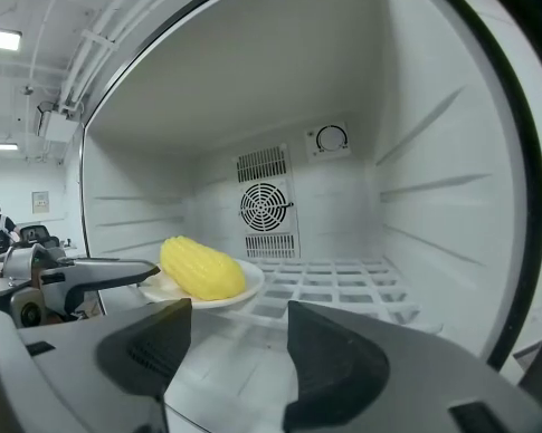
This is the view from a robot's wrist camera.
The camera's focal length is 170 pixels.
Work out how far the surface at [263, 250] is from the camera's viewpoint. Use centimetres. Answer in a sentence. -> The range from the camera to the surface at [263, 250] is 29.8 centimetres.
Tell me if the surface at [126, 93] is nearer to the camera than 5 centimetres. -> No.
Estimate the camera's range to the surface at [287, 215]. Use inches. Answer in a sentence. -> From where the picture was taken, the surface at [287, 215] is about 10.9 inches away.
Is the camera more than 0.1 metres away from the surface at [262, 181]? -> Yes.
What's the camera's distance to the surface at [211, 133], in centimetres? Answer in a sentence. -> The depth of the surface at [211, 133] is 26.1 centimetres.
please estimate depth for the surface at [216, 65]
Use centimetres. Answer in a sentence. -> The camera is separated from the surface at [216, 65] by 12.6 centimetres.
